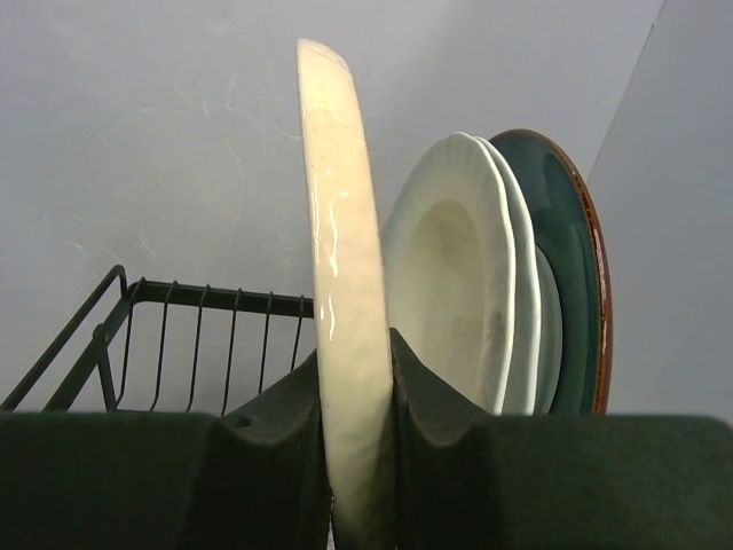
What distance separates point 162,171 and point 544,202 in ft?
1.170

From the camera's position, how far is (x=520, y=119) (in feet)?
1.577

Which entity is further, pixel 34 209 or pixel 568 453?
pixel 34 209

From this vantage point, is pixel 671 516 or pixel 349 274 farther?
pixel 349 274

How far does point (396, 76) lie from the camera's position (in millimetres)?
423

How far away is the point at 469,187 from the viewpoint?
0.195 metres

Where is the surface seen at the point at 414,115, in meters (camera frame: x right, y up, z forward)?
(0.047, 0.164, 0.447)

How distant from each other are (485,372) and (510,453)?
0.116m

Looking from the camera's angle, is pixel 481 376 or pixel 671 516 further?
pixel 481 376

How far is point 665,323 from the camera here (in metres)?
0.451

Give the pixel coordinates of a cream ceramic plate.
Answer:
(340, 207)

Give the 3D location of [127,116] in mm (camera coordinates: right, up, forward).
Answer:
(-204, 139, 380)

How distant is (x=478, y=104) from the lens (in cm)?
46.0

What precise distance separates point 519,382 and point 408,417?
7.0 cm

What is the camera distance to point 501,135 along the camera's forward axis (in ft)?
0.719

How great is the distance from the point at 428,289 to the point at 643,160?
35.2 cm

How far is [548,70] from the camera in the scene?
0.461m

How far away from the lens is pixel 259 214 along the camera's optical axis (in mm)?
454
